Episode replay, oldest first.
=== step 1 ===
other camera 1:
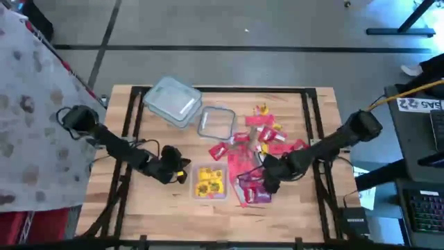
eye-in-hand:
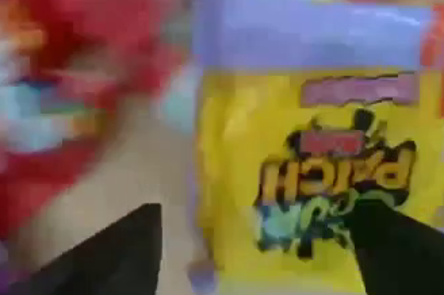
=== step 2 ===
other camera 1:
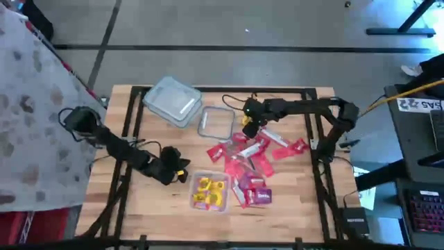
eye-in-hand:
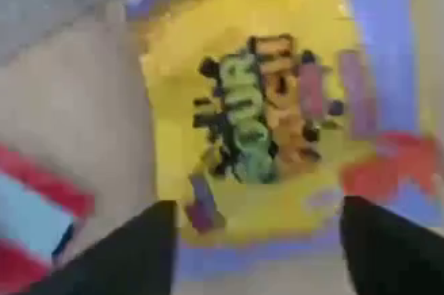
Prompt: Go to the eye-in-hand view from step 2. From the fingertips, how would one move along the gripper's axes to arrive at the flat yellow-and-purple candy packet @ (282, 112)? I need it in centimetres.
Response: Right by 0.6 centimetres; up by 2.1 centimetres; forward by 2.4 centimetres.

